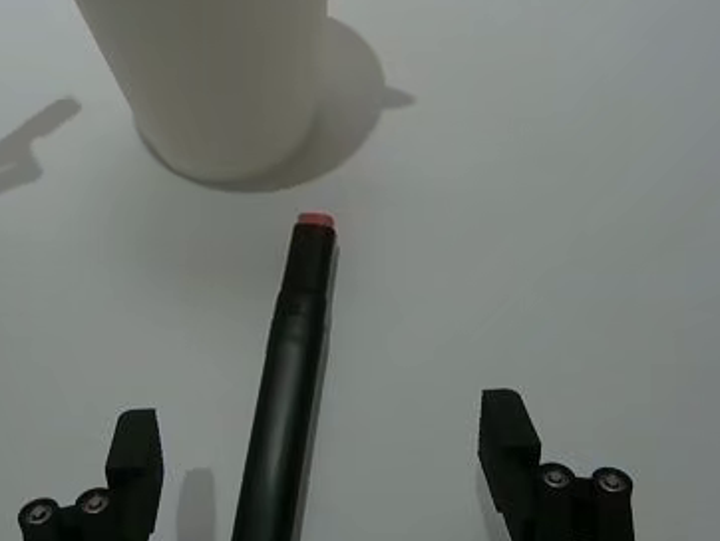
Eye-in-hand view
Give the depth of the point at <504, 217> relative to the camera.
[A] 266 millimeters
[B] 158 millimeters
[A] 266 millimeters
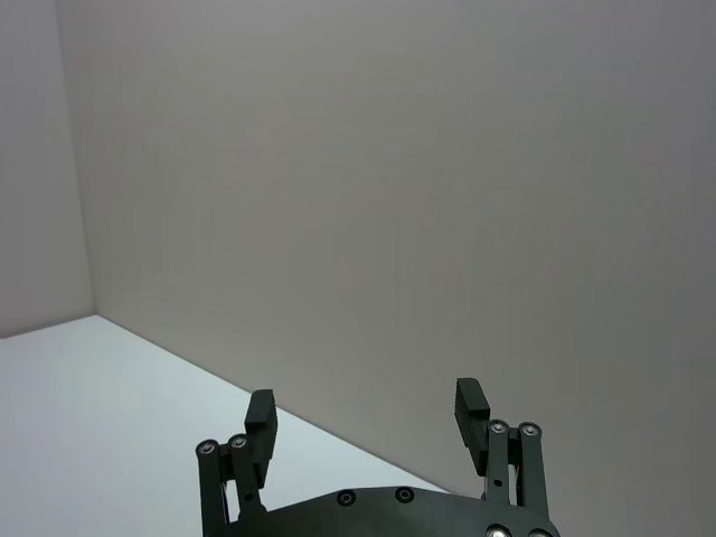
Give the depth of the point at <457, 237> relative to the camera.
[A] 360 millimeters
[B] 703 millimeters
[A] 360 millimeters
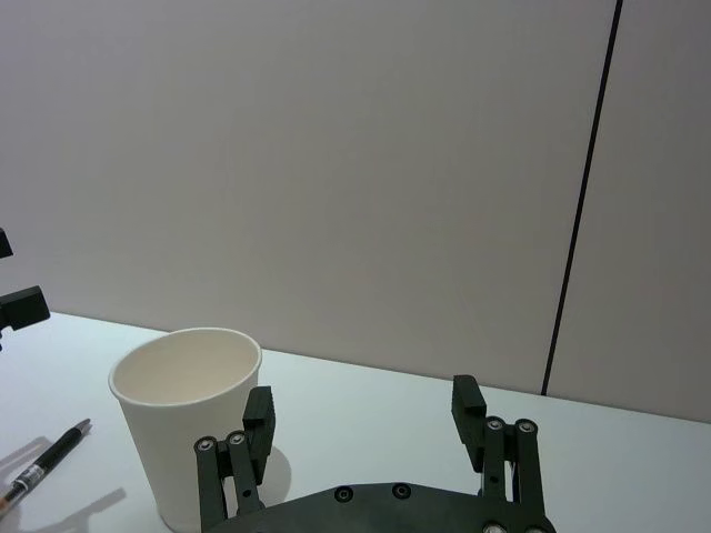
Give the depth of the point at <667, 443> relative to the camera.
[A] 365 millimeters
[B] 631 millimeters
[A] 365 millimeters
